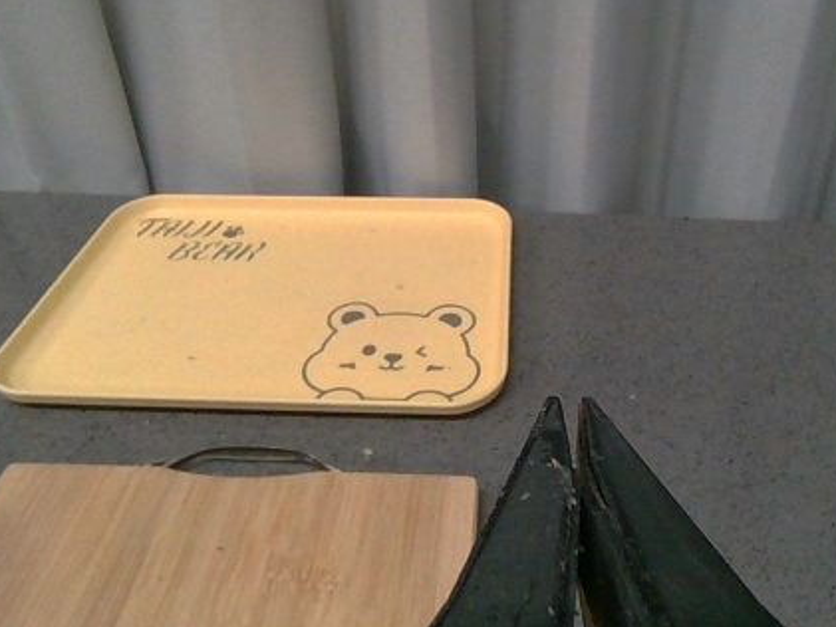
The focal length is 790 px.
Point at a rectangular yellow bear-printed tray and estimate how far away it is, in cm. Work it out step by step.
Location: (269, 302)
Edges: (39, 299), (506, 308)
Size in the image = √((506 − 39)² + (308 − 299)²) = 467 px
Actual size ≈ 31.2 cm
Distance = focal length × actual size / size in the image = 790 × 31.2 / 467 = 52.8 cm
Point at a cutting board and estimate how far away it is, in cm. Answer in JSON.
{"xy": [96, 584], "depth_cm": 34.4}
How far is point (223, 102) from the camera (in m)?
0.601
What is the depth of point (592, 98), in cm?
59.5
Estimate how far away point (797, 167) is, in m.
0.626
